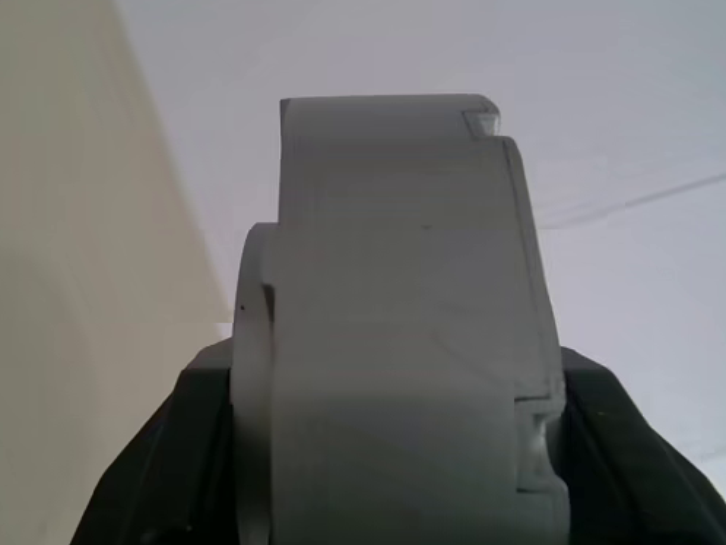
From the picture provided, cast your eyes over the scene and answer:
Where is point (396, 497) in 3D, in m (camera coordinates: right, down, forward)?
(0.003, 0.024, 0.059)

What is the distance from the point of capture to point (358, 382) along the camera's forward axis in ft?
0.198

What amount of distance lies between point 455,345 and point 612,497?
0.023m

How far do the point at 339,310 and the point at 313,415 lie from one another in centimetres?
1.2

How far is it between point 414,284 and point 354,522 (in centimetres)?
2.7

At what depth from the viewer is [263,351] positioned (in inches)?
2.64

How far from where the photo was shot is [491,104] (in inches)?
3.51

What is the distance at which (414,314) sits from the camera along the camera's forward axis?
2.54 inches

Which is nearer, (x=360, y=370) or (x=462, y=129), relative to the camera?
(x=360, y=370)

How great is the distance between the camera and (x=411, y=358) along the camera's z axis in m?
0.062

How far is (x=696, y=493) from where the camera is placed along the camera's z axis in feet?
0.204

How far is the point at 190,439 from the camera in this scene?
66 millimetres

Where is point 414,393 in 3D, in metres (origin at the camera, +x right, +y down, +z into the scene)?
(0.005, 0.013, 0.061)

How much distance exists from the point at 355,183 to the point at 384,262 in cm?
1.3

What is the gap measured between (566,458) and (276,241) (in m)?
0.044

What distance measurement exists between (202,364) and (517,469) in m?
0.043

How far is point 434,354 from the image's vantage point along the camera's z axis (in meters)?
0.063

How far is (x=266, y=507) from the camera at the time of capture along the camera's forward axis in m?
0.067

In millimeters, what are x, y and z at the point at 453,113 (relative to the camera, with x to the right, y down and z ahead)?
(13, -23, 88)

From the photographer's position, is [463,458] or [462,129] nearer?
[463,458]
